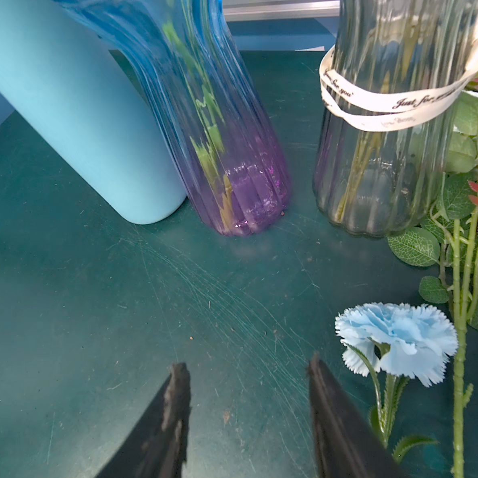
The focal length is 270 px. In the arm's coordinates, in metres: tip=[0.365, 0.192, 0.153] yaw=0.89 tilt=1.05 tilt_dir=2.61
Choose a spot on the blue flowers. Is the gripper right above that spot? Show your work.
Blue flowers: pixel (396, 338)
Going straight down, the gripper lands at: (288, 401)
Gap right in the image: about 0.075 m
Gap up in the image: about 0.030 m
Image right, in the arm's axes = (cos(yaw), sin(yaw)) = (cos(0.89), sin(0.89)) = (0.629, 0.777)
Image up, in the arm's axes = (-sin(yaw), cos(yaw)) = (-0.777, 0.629)
Move = gap right * image right + gap up * image up = 0.075 * (0.629, 0.777) + 0.030 * (-0.777, 0.629) = (0.024, 0.077) m
New position = tip + move = (0.365, 0.192) + (0.024, 0.077) = (0.389, 0.269) m
Distance to move = sqrt(0.024^2 + 0.077^2) = 0.081 m
Lined up (within 0.02 m)? 0.081 >= 0.02, so no
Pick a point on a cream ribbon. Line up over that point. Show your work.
Cream ribbon: pixel (400, 103)
Going straight down, the gripper lands at: (288, 401)
Gap right in the image: about 0.087 m
Gap up in the image: about 0.127 m
Image right, in the arm's axes = (cos(yaw), sin(yaw)) = (cos(0.89), sin(0.89)) = (0.629, 0.777)
Image up, in the arm's axes = (-sin(yaw), cos(yaw)) = (-0.777, 0.629)
Move = gap right * image right + gap up * image up = 0.087 * (0.629, 0.777) + 0.127 * (-0.777, 0.629) = (-0.044, 0.147) m
New position = tip + move = (0.365, 0.192) + (-0.044, 0.147) = (0.321, 0.339) m
Distance to move = sqrt((-0.044)^2 + 0.147^2) = 0.153 m
Lined up before moving (within 0.02 m)? 0.153 >= 0.02, so no
